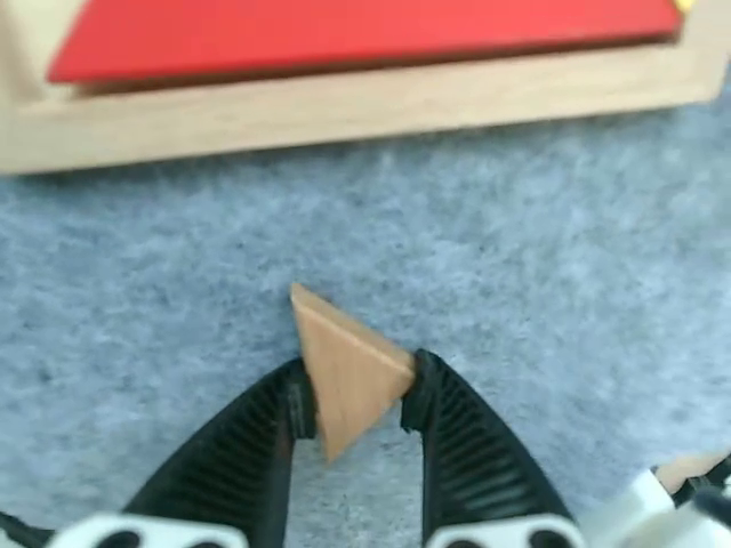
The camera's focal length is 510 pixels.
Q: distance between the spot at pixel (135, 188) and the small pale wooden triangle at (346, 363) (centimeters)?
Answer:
Estimated: 5.1cm.
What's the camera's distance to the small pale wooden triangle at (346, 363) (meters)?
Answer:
Somewhere near 0.106m.
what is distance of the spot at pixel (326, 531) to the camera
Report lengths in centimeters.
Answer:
The spot at pixel (326, 531) sits about 14.6cm away.
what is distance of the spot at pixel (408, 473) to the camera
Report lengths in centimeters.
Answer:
It's 13.9cm away.
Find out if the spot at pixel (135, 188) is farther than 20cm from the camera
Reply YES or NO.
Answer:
NO
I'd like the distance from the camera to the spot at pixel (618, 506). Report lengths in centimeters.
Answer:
15.0cm.
